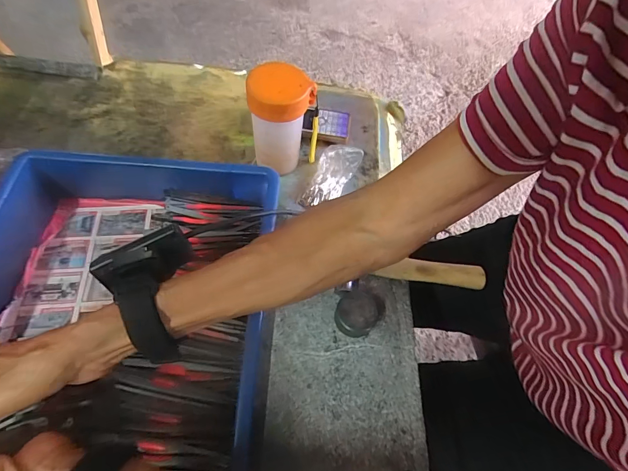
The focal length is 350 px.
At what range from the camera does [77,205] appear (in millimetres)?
436

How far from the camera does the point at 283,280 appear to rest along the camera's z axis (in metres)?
0.26

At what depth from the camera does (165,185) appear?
425 mm

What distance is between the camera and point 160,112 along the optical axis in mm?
536

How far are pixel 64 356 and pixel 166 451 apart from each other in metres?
0.13

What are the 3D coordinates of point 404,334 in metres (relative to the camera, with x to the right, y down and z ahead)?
(0.086, 0.094, 0.336)

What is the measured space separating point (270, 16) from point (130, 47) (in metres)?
0.63

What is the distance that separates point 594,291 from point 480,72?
1.61 metres

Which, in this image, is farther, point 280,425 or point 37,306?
point 37,306

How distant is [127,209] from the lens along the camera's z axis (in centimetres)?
44.1

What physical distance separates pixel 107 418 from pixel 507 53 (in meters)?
1.99

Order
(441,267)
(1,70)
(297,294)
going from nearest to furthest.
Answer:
(297,294)
(441,267)
(1,70)

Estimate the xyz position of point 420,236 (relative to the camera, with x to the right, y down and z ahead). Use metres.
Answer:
(0.079, 0.001, 0.261)

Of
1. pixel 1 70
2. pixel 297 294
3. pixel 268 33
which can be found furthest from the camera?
pixel 268 33

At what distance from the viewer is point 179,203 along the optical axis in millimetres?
396

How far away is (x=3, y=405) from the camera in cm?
20.9

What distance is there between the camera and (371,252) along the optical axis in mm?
264

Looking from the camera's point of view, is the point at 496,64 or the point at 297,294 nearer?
the point at 297,294

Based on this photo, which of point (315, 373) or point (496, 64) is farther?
point (496, 64)

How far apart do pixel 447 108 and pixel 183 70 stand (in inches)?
45.46

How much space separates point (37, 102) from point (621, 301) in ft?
2.31

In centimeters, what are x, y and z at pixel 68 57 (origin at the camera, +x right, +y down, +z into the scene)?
(-120.6, -87.3, 173.7)

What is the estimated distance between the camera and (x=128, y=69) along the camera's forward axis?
0.56m
